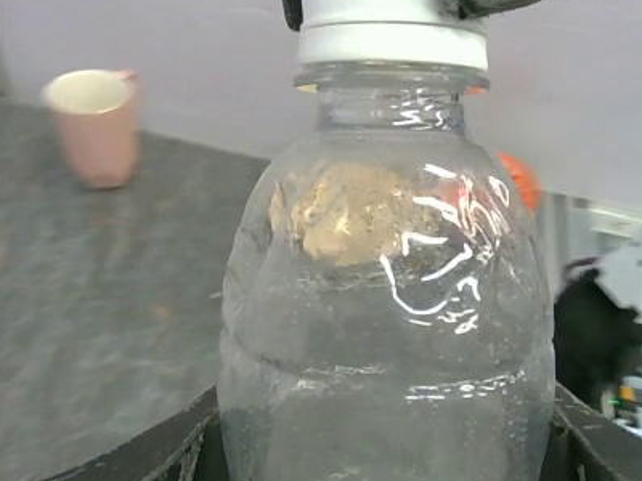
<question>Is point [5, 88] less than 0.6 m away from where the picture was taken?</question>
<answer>No</answer>
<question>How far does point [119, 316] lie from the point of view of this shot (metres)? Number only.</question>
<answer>0.636</answer>
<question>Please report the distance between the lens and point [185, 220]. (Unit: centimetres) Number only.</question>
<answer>73.6</answer>
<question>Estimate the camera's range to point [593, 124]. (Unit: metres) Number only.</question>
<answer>0.742</answer>
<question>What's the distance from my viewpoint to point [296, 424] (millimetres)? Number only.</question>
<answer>88</answer>
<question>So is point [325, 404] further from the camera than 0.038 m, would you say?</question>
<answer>Yes</answer>
